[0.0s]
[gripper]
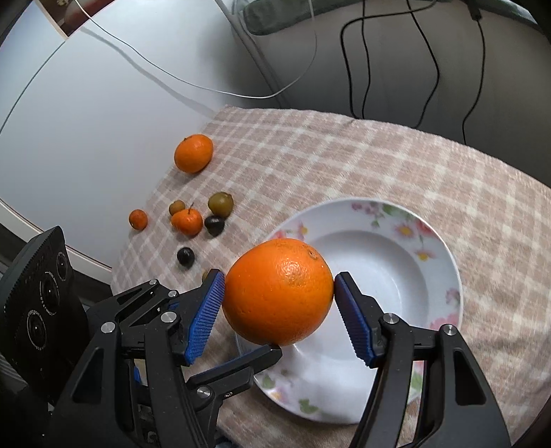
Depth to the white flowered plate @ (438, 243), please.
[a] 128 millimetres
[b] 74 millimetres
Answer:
a
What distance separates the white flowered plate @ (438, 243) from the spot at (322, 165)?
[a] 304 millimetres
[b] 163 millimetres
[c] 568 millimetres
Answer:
b
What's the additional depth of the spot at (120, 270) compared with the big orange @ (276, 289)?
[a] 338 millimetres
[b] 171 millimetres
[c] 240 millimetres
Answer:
c
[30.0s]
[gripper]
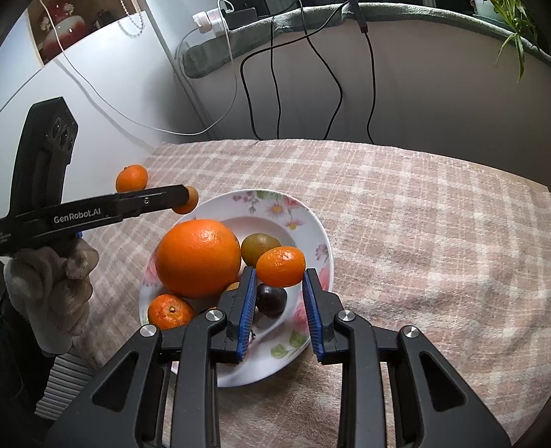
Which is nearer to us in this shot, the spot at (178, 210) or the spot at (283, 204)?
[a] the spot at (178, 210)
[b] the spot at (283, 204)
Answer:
a
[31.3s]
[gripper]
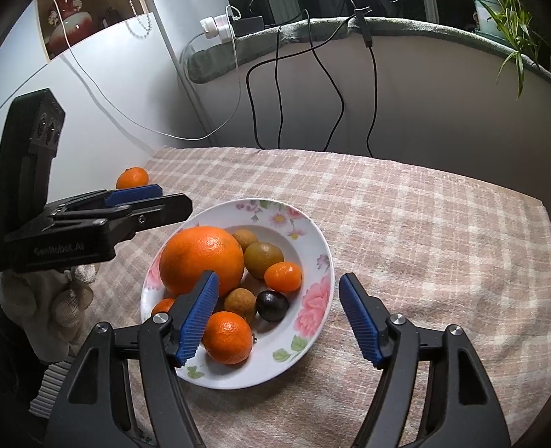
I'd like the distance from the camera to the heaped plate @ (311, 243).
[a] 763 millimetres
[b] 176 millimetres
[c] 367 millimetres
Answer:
b
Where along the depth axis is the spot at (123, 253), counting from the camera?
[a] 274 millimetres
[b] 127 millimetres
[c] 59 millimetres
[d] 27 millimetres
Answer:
a
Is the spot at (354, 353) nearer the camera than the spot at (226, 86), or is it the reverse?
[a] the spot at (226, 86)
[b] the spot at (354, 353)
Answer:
b
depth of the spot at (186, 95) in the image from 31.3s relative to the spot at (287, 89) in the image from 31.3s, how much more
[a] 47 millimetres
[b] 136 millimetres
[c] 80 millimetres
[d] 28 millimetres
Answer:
b
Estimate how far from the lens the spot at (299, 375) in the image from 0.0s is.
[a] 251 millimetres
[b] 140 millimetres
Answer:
b
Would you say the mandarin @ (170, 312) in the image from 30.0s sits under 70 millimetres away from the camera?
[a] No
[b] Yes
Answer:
a
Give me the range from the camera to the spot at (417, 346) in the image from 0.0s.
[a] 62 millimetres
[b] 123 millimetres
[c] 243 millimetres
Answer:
a
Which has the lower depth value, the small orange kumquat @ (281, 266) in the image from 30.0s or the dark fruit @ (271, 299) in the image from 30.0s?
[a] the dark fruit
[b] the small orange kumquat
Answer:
b
